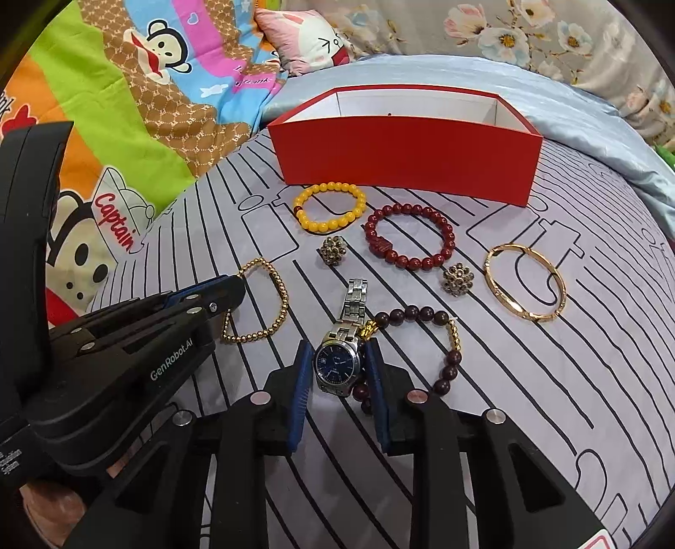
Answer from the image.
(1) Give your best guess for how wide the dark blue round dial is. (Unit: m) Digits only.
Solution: 0.018
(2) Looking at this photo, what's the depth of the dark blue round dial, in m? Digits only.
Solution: 0.115
